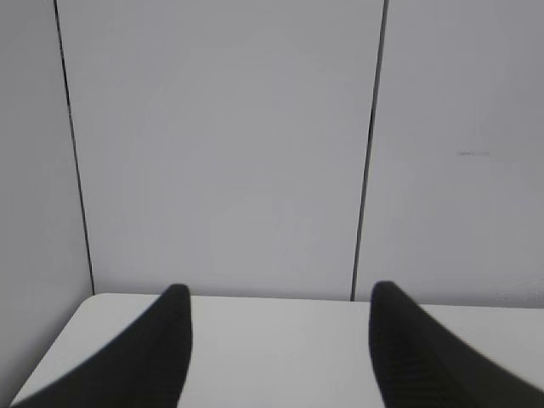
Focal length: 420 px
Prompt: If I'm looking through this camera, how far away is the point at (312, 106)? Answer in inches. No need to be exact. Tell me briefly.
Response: The depth of the point at (312, 106) is 21 inches.

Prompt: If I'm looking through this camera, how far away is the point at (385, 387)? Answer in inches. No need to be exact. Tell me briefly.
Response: The depth of the point at (385, 387) is 4 inches.

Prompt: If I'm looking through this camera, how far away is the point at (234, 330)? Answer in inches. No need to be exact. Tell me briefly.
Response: The depth of the point at (234, 330) is 22 inches.

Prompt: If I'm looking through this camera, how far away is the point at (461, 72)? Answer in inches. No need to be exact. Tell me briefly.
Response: The depth of the point at (461, 72) is 21 inches.

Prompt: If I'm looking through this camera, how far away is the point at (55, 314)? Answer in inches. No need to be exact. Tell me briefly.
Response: The depth of the point at (55, 314) is 23 inches.

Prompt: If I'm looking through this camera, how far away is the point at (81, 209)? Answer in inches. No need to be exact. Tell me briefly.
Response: The depth of the point at (81, 209) is 24 inches.

